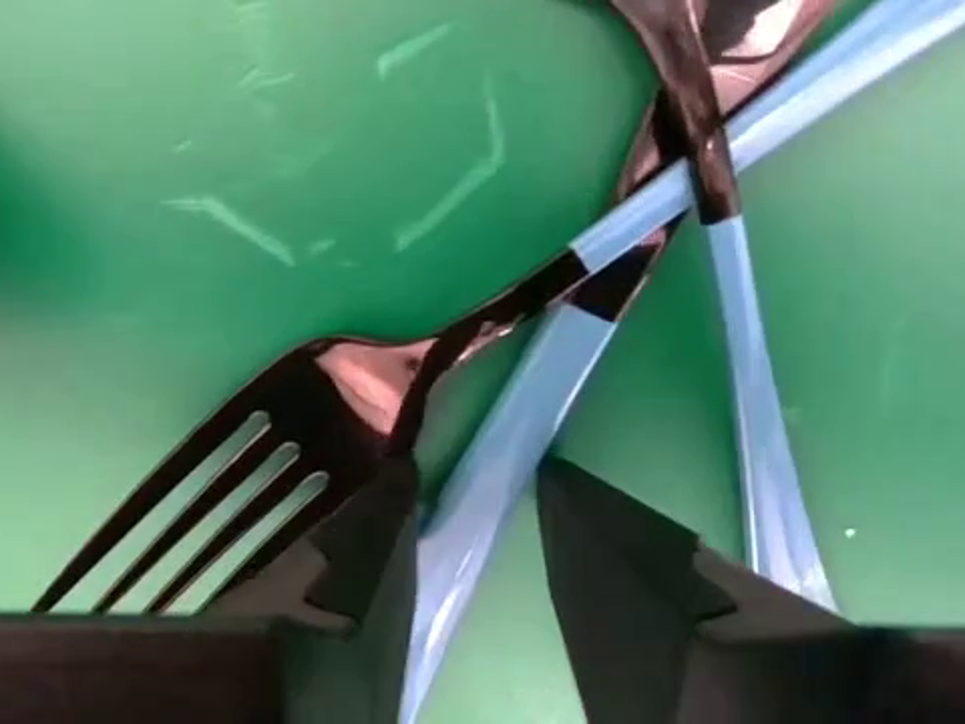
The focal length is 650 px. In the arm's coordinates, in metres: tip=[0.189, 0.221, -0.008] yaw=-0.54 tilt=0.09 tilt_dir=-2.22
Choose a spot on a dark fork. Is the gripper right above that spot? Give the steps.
Dark fork: pixel (300, 419)
Where the gripper would land: (483, 475)
Offset right in the picture ≈ -0.027 m
Offset up in the picture ≈ 0.016 m
Picture right, in the arm's axes = (cos(yaw), sin(yaw)) = (cos(-0.54), sin(-0.54)) = (0.858, -0.514)
Picture up, in the arm's axes = (-sin(yaw), cos(yaw)) = (0.514, 0.858)
Move = offset right × picture right + offset up × picture up = -0.027 × (0.858, -0.514) + 0.016 × (0.514, 0.858) = (-0.015, 0.028) m
Target = tip + move = (0.189, 0.221) + (-0.015, 0.028) = (0.174, 0.249) m
Distance to move = √((-0.015)² + 0.028²) = 0.032 m
Lined up (within 0.02 m)? 0.032 ≥ 0.02, so no
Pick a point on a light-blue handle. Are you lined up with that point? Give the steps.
Light-blue handle: pixel (501, 453)
Where the gripper would land: (483, 475)
Offset right in the picture ≈ 0.001 m
Offset up in the picture ≈ 0.011 m
Picture right, in the arm's axes = (cos(yaw), sin(yaw)) = (cos(-0.54), sin(-0.54)) = (0.858, -0.514)
Picture up, in the arm's axes = (-sin(yaw), cos(yaw)) = (0.514, 0.858)
Move = offset right × picture right + offset up × picture up = 0.001 × (0.858, -0.514) + 0.011 × (0.514, 0.858) = (0.007, 0.009) m
Target = tip + move = (0.189, 0.221) + (0.007, 0.009) = (0.196, 0.230) m
Distance to move = √(0.007² + 0.009²) = 0.011 m
Lined up (within 0.02 m)? 0.011 < 0.02, so yes
